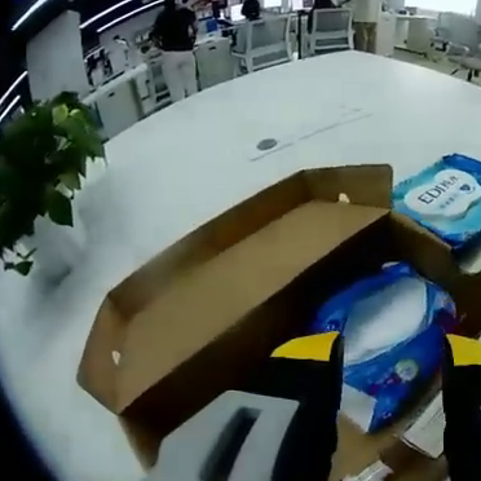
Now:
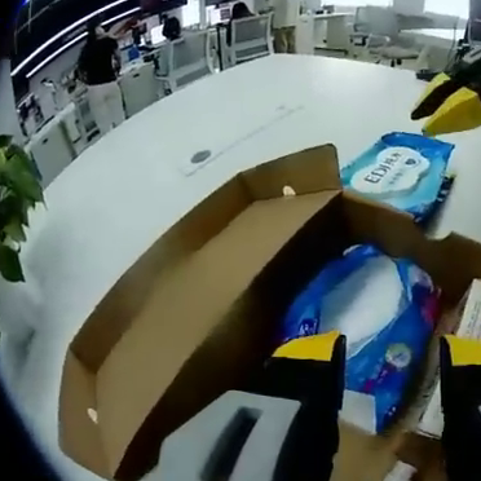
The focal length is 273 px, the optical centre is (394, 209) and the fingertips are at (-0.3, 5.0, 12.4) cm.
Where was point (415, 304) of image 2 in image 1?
[434, 327]
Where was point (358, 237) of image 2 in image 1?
[399, 254]
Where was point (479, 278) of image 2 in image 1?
out of view
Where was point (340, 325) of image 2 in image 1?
[363, 331]
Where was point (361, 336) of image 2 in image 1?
[377, 346]
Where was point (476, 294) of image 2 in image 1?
out of view
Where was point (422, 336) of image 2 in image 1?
[432, 357]
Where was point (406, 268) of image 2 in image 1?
[435, 292]
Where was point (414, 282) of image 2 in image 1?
[439, 307]
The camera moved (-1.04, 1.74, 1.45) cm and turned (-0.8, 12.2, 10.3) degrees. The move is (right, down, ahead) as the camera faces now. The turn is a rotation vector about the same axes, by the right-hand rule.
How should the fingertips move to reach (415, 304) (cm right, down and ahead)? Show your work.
Same point in image 1: (434, 327)
Lens distortion: too large to triangulate
Estimated depth ≈ 17.6 cm
Right of the camera ≈ 1.4 cm
Down from the camera ≈ 6.4 cm
From the fingertips = (right, down, depth) - fingertips = (1.4, 6.4, 17.6) - (-0.3, 5.0, 12.4) = (1.7, 1.4, 5.2) cm
Between the fingers? no
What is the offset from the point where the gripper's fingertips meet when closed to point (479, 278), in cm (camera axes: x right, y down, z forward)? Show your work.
Same point in image 1: out of view, so can't triangulate
Estimated depth ≈ 19.8 cm
Right of the camera ≈ 6.5 cm
Down from the camera ≈ 5.3 cm
From the fingertips = (right, down, depth) - fingertips = (6.5, 5.3, 19.8) - (-0.3, 5.0, 12.4) = (6.8, 0.3, 7.4) cm
Between the fingers? no
